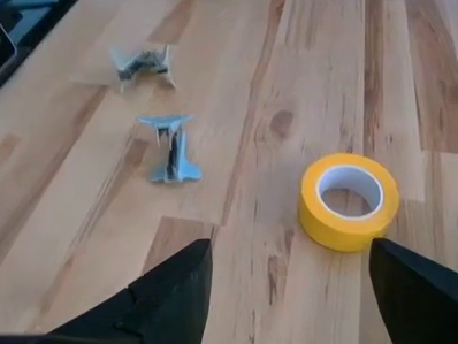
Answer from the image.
- In the camera view, which side of the yellow tape roll at (349, 200), left or right, faces toward the gripper?
= left
- To bring the blue-grey staple remover at (175, 167) and the gripper together by moving only the blue-grey staple remover at (175, 167), which way should it go in the camera view: right or left?
= right
- In the camera's view, would moving the gripper a little to the left bring it sideways nearer to the yellow tape roll at (349, 200)?
= no
